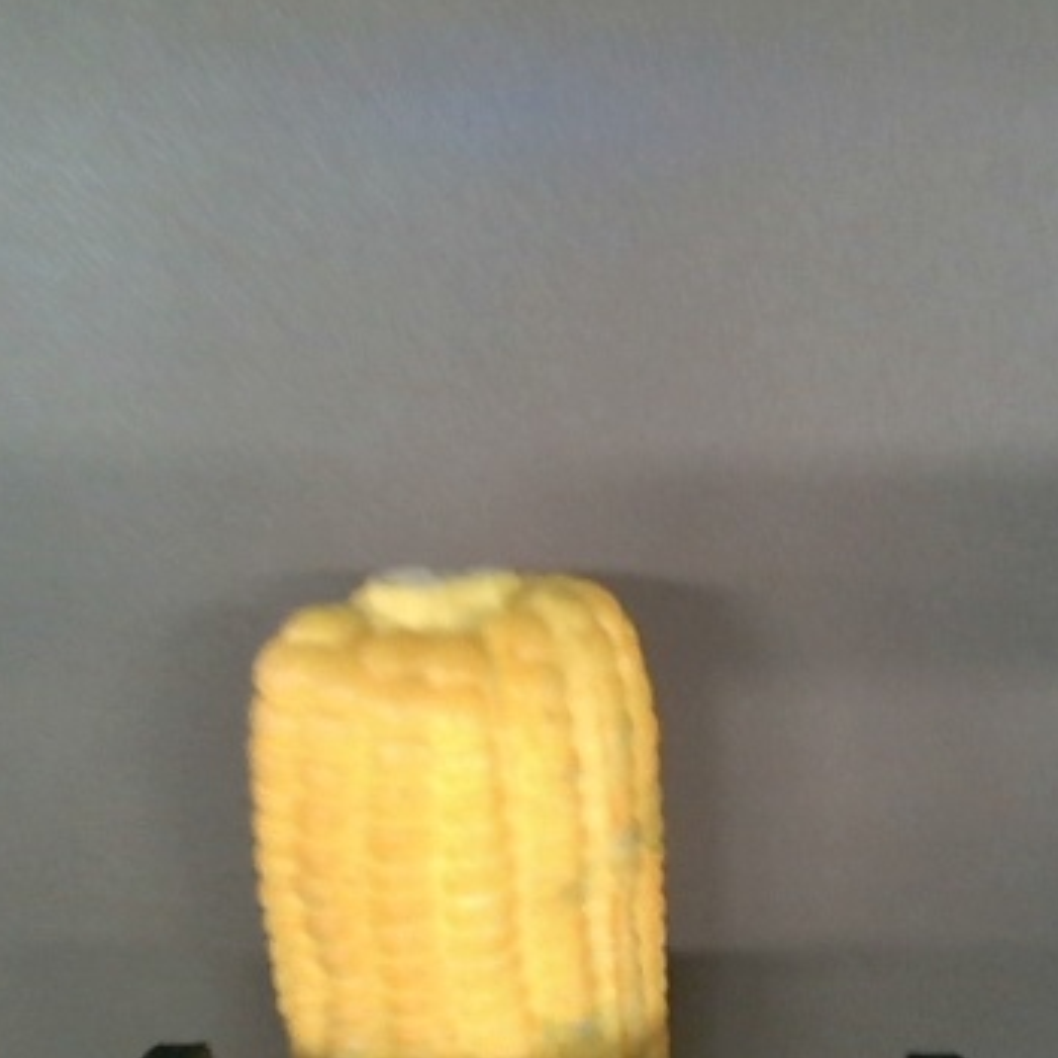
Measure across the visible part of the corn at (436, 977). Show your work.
Physical span ≈ 4.7 cm
Endpoints: (275, 983), (666, 970)
Span in pixels = sqrt((666 - 275)^2 + (983 - 970)^2) = 391 px
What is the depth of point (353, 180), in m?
0.150
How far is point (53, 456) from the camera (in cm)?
15.9
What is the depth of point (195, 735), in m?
0.169
